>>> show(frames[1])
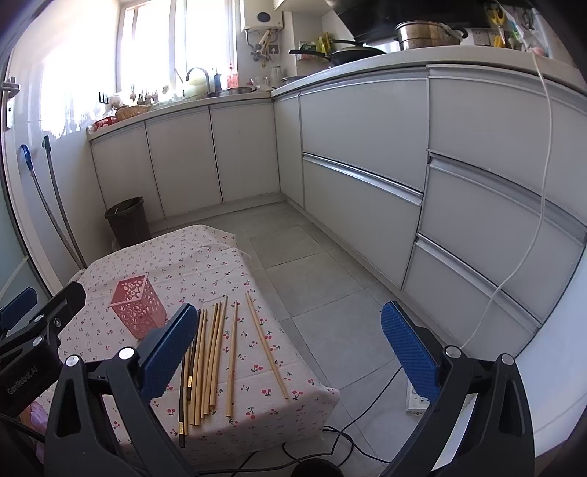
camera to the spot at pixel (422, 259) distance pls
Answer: 54.2cm
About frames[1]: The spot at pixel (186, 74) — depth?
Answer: 113.8cm
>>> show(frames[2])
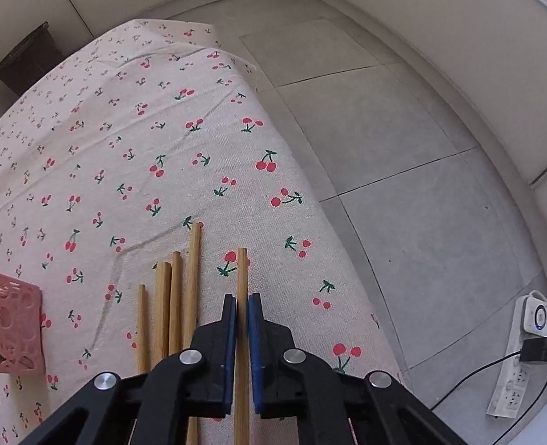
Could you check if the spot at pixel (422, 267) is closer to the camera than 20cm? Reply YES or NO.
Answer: NO
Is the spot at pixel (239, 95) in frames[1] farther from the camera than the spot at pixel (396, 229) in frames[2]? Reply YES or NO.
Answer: YES
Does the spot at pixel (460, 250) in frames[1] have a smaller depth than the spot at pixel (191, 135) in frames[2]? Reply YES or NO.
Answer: NO
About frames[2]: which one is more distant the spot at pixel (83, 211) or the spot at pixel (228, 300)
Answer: the spot at pixel (83, 211)
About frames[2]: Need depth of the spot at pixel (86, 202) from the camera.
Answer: 17.2cm
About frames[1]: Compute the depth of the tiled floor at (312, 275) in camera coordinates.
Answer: 89.5cm
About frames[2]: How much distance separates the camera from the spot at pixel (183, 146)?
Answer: 17.9cm
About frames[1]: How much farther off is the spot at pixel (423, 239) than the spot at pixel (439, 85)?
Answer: 20.6cm
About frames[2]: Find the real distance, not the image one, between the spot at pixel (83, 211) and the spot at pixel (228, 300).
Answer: 13.9cm
